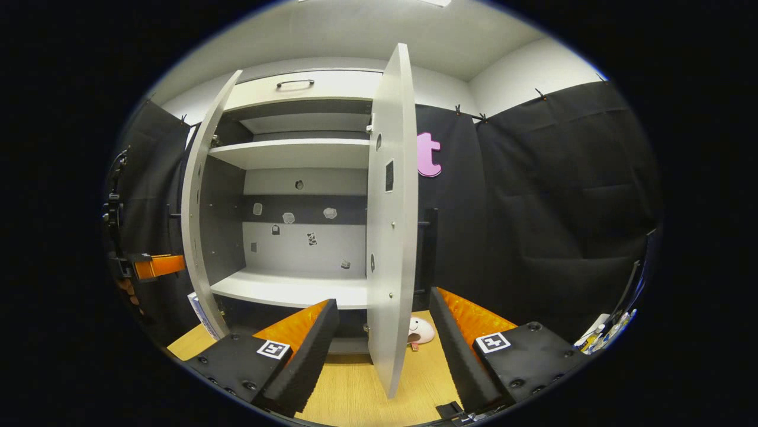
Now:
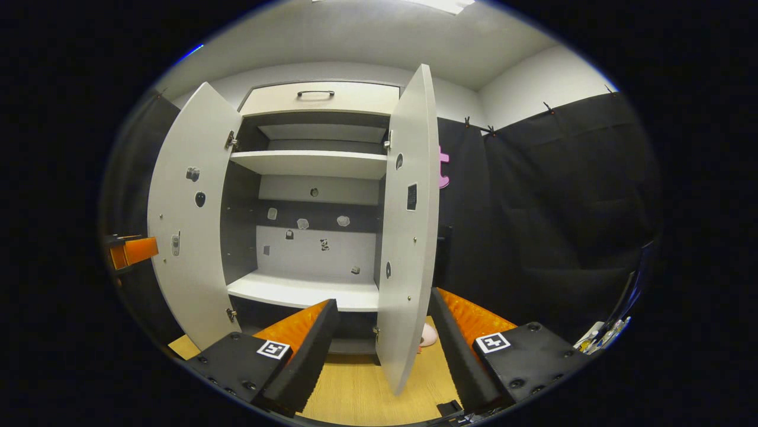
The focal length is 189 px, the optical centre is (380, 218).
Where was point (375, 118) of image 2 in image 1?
[357, 104]
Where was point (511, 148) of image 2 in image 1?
[504, 135]
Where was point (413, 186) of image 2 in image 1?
[390, 164]
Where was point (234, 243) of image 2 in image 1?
[219, 241]
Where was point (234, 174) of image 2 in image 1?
[217, 169]
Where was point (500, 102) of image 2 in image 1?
[492, 91]
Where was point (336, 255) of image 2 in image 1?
[324, 250]
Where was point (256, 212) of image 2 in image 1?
[241, 208]
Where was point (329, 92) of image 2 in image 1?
[309, 81]
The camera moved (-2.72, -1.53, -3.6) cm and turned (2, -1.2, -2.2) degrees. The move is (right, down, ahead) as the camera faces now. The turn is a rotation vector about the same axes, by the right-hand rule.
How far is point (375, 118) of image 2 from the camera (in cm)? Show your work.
Same point in image 1: (357, 104)
Lens distortion: too large to triangulate
Estimated depth ~ 49.3 cm
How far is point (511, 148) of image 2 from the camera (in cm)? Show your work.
Same point in image 1: (504, 135)
Lens distortion: too large to triangulate
Estimated depth ~ 85.3 cm
